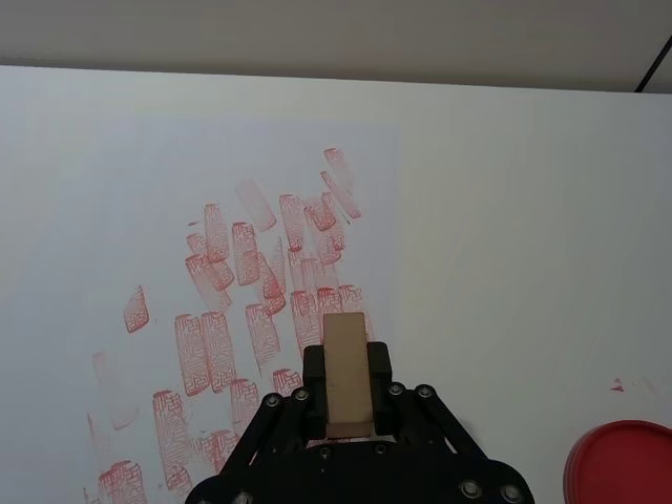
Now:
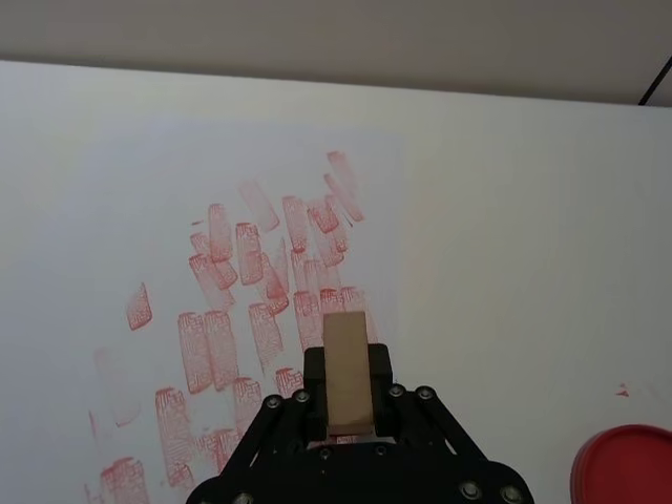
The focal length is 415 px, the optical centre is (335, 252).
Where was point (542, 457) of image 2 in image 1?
[536, 454]
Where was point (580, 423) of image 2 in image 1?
[574, 419]
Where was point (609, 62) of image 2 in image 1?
[606, 49]
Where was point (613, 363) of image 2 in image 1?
[608, 358]
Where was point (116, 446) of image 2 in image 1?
[113, 450]
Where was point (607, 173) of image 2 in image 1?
[604, 164]
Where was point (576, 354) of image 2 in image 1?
[571, 349]
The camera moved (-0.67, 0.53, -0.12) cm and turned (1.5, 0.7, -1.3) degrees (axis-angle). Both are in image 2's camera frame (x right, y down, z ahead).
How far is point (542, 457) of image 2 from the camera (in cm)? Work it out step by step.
Same point in image 1: (536, 454)
Lens distortion: small
With the camera's turn undone = (536, 454) rotated by (-1.5, -0.7, 1.3) degrees = (528, 471)
Disparity in x = 528 - 542 = -14 px
Pixels from centre = 528 - 335 = 193 px
Depth = (focal length · move right - pixels from centre · move ahead) / disparity = (415 · (-0.67) - 193 · (-0.12)) / (-14) = (-278.05 - (-23.16)) / (-14) = -254.89 / (-14) = 18.2 cm
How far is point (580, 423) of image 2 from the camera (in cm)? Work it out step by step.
Same point in image 1: (574, 419)
Lens distortion: small
With the camera's turn undone = (574, 419) rotated by (-1.5, -0.7, 1.3) degrees = (566, 436)
Disparity in x = 566 - 580 = -14 px
Pixels from centre = 566 - 335 = 231 px
Depth = (focal length · move right - pixels from centre · move ahead) / disparity = (415 · (-0.67) - 231 · (-0.12)) / (-14) = (-278.05 - (-27.72)) / (-14) = -250.33 / (-14) = 17.9 cm
